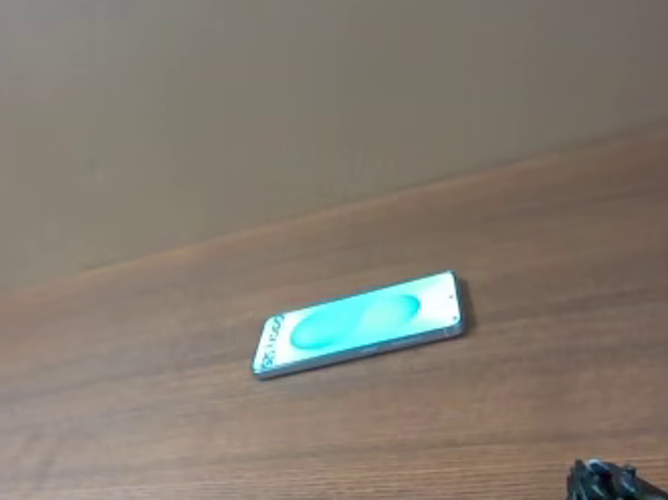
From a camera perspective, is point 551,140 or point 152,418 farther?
point 551,140

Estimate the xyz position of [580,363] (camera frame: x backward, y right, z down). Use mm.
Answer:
(-360, 128, 60)

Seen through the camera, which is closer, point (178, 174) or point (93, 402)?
point (93, 402)

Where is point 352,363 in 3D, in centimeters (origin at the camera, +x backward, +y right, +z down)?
(-42.7, 1.1, 7.4)

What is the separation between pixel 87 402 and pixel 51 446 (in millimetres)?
46

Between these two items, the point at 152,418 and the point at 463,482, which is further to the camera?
the point at 152,418

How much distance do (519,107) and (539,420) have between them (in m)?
0.33

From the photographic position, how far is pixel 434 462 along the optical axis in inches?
13.14

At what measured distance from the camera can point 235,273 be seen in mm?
605

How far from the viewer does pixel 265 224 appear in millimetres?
682

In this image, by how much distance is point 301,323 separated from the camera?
480 millimetres

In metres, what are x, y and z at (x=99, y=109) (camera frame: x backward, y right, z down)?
(-0.647, -0.239, -0.143)

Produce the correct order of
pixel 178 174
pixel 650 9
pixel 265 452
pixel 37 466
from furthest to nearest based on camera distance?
pixel 178 174, pixel 650 9, pixel 37 466, pixel 265 452

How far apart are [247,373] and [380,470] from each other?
146mm

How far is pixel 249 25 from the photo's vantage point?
0.58 m

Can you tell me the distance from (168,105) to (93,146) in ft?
0.34

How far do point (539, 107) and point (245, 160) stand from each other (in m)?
0.27

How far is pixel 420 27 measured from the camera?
560 millimetres

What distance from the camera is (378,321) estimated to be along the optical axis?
1.467 feet

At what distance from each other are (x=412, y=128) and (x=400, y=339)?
9.84 inches

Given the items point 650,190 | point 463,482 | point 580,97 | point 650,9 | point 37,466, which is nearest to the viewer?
point 463,482

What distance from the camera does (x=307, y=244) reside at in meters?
0.61

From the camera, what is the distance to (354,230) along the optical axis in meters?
0.60
